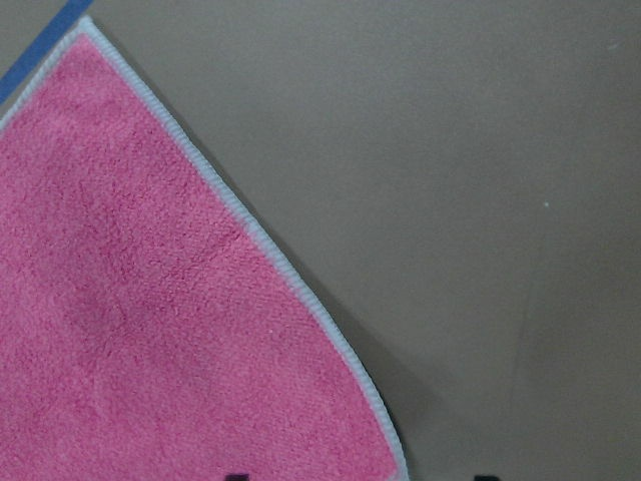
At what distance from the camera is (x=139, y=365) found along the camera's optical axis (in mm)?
210

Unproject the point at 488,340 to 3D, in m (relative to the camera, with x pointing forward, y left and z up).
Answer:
(0.172, -0.062, -0.038)

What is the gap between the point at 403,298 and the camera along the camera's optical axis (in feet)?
0.591

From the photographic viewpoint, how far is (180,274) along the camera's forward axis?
8.04 inches

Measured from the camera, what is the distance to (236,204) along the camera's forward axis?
196 mm

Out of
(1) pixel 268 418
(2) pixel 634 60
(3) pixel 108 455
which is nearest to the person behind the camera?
(2) pixel 634 60

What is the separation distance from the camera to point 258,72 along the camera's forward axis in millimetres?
191

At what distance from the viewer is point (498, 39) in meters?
0.166

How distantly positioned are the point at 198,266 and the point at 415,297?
0.093 meters

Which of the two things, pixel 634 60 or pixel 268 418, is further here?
pixel 268 418

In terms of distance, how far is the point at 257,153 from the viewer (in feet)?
0.635

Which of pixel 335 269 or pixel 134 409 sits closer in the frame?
pixel 335 269

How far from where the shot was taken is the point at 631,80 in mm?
155

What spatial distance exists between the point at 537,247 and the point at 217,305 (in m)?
0.129

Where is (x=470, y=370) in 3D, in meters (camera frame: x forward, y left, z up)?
(0.175, -0.057, -0.050)

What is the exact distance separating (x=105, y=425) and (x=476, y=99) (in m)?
0.215

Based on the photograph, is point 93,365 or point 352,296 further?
point 93,365

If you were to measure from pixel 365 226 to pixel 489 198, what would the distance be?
0.155ft

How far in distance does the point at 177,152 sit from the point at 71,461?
15.9 cm

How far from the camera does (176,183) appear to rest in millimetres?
203

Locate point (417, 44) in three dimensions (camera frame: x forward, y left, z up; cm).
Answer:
(17.4, -3.6, 7.3)

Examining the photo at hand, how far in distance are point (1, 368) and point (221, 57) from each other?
194mm

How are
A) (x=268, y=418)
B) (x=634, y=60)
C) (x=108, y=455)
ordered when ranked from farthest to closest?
(x=108, y=455)
(x=268, y=418)
(x=634, y=60)
